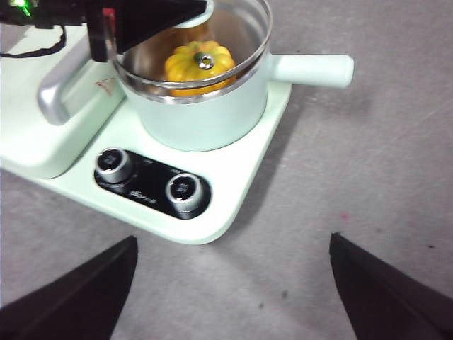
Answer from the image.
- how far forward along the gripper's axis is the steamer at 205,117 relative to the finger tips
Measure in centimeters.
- 19.6 centimeters
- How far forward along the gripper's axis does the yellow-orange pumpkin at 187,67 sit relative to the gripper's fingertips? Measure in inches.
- 10.1 inches
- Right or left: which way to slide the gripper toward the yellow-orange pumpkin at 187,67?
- left
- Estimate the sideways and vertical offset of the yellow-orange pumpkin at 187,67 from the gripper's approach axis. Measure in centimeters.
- 4.8 centimeters left, then 4.9 centimeters up
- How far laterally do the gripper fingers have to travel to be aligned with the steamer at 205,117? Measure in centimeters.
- 2.6 centimeters left
